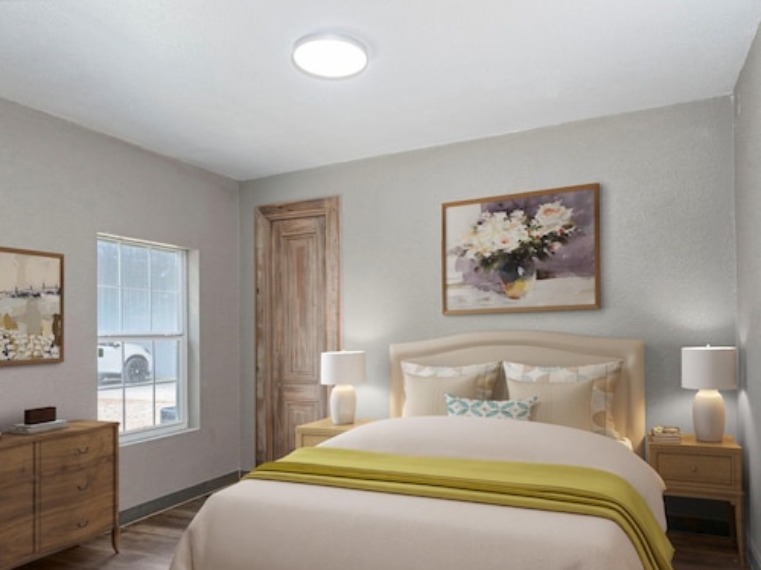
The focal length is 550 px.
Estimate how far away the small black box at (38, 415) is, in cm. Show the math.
Endpoints: (23, 417), (57, 414)
True span ~ 19.2 cm
Span in the image = sqrt((57 - 23)**2 + (417 - 414)**2) = 34 px
Depth = focal length * true span / span in the image = 550 * 19.2 / 34 = 310.6 cm
